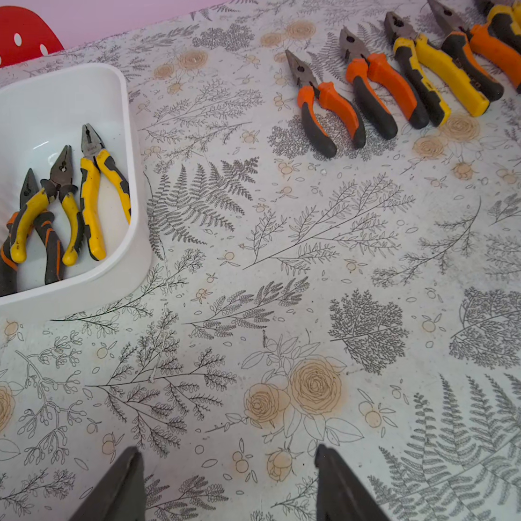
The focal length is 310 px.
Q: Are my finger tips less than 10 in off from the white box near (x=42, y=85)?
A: no
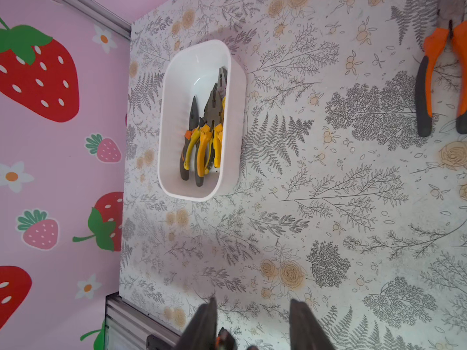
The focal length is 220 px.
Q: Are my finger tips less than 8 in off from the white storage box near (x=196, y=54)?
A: no
